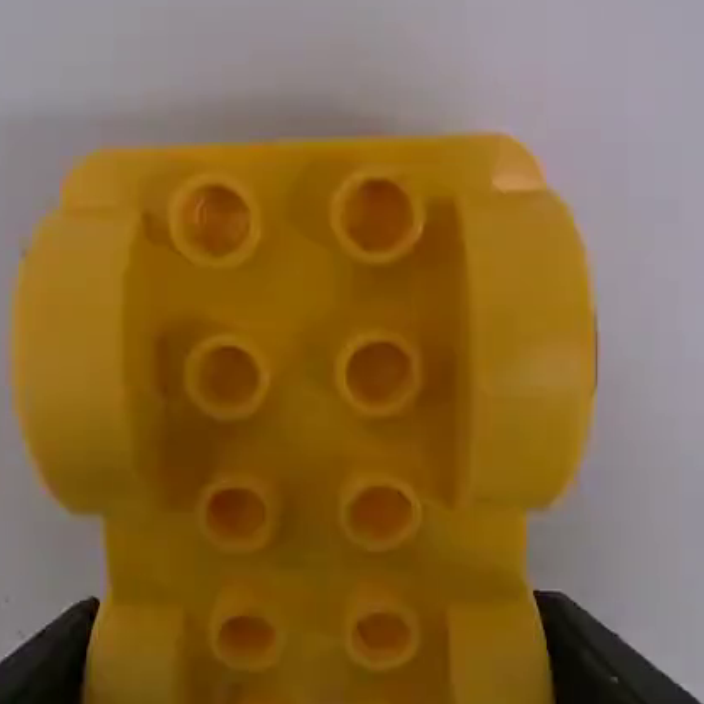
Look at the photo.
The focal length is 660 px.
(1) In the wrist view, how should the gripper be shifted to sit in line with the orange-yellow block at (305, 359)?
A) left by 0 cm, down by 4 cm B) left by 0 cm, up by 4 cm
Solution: B) left by 0 cm, up by 4 cm
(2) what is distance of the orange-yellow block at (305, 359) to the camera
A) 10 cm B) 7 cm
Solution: B) 7 cm
